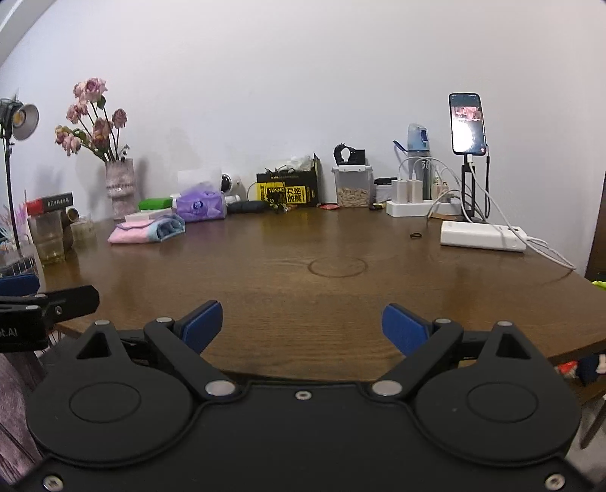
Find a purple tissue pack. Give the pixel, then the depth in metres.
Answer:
(199, 204), 0.757 metres

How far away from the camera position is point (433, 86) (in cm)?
77.3

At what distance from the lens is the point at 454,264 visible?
34.1cm

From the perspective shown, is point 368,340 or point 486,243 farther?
point 486,243

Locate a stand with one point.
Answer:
(467, 189)

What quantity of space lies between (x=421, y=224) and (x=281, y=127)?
23.03 inches

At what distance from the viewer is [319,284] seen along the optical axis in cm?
32.0

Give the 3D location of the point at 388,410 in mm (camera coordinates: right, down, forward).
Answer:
(17, 35, 48)

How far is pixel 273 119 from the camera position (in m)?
0.912

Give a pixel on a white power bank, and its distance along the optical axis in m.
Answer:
[483,237], 0.382 m

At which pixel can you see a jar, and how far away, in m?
(352, 187), 0.829 m

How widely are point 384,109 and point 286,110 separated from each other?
0.326 meters

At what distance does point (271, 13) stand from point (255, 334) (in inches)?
42.78

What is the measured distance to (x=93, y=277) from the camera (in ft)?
1.178

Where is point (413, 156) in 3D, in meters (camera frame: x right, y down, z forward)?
(0.345, -0.258, 0.825)

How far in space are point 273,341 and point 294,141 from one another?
0.811 m

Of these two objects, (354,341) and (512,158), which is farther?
(512,158)

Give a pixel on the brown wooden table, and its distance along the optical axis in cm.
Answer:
(303, 295), 29.6 cm

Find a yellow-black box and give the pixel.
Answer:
(288,191)

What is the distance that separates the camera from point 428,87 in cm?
77.7

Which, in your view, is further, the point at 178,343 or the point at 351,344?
the point at 351,344

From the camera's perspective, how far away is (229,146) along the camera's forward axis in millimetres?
965

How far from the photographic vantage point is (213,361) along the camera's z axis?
0.192 metres
